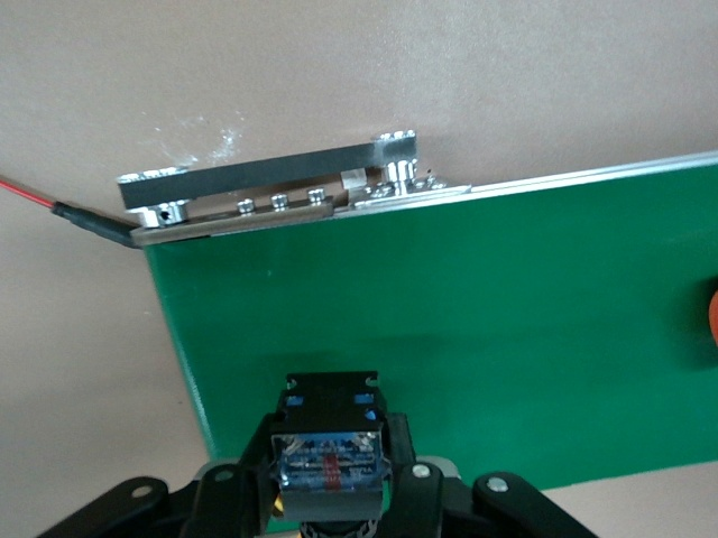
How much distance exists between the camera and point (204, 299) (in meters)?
0.181

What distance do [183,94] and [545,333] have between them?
0.208 metres

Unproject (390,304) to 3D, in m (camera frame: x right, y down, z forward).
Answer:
(0.012, 0.013, 0.184)

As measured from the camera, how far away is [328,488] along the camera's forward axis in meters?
0.132

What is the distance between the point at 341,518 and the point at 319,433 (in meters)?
0.031

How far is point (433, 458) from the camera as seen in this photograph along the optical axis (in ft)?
0.541

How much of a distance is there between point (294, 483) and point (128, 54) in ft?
0.688

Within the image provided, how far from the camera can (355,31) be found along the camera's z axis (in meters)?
0.212

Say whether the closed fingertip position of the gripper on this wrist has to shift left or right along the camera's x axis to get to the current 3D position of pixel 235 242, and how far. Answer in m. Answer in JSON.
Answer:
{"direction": "left", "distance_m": 0.041}

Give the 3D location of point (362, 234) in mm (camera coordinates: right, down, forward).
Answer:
(0, -16, 174)

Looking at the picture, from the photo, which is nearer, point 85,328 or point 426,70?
point 426,70

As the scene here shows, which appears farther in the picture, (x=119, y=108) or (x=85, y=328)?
(x=85, y=328)

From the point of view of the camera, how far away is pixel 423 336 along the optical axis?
188 millimetres

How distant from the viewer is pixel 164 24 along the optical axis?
0.207 meters

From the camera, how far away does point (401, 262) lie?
0.586 feet

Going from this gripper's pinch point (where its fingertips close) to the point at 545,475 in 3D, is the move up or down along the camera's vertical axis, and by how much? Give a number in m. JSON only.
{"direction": "down", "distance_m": 0.035}

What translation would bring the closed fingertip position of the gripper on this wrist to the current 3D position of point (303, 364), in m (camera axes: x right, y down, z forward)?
(-0.016, -0.022, 0.027)

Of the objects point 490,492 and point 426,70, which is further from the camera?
point 426,70

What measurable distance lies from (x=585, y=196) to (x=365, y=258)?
92mm

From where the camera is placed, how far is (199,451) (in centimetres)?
27.9

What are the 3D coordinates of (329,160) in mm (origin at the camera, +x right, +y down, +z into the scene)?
(-14, -48, 185)

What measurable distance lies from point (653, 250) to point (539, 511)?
0.135 metres

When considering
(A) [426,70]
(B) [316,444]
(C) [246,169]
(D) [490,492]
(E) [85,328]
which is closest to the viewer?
(D) [490,492]

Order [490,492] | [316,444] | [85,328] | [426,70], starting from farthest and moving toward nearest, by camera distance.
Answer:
1. [85,328]
2. [426,70]
3. [316,444]
4. [490,492]

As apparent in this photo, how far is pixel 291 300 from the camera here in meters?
0.182

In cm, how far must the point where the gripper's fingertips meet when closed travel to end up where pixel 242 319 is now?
6.2

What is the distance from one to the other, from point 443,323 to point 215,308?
0.317ft
